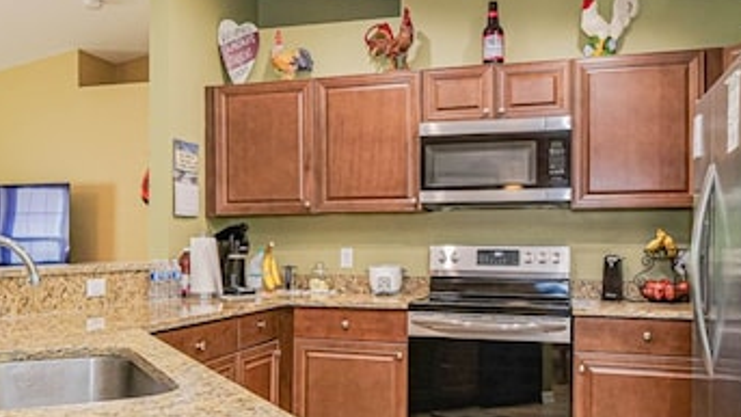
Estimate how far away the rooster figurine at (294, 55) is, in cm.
394.3
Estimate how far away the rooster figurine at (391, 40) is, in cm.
373.2
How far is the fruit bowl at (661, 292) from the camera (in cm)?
324.6
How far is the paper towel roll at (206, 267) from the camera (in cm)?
353.9
